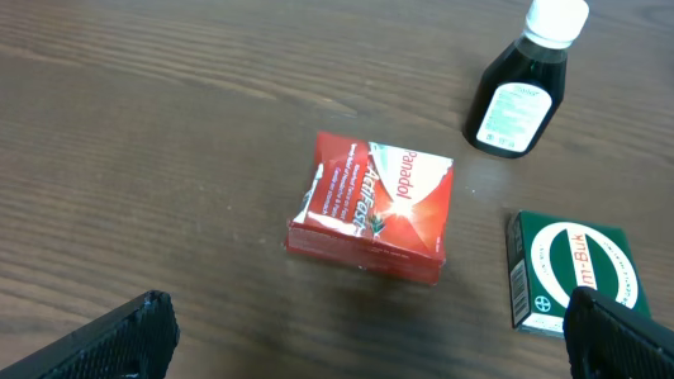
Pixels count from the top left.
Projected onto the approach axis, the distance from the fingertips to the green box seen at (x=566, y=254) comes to 4.2 inches.
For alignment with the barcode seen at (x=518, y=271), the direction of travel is right.
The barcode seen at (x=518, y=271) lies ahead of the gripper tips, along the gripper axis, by 4.1 inches.
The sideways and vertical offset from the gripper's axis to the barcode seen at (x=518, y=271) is 3.4 inches to the right and 3.1 inches down.
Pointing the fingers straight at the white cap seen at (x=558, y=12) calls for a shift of 4.3 inches to the right and 1.9 inches up.
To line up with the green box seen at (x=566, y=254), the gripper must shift right.
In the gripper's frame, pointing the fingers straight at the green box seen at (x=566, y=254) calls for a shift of 4.4 inches to the right and 2.7 inches down.
